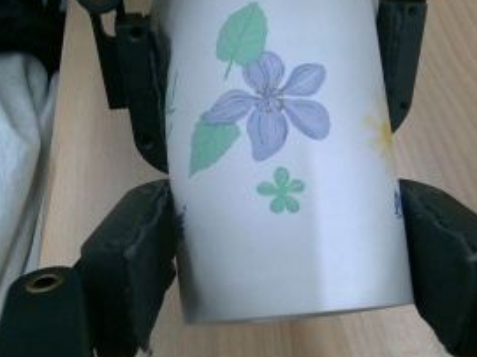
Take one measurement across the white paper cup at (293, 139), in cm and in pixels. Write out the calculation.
Physical size ~ 4.5 cm
Edges: (168, 153), (389, 130)
Size in pixels = sqrt((389 - 168)**2 + (153 - 130)**2) = 222 px
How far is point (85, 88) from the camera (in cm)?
23.0
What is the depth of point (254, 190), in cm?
6.8
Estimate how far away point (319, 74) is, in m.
0.07
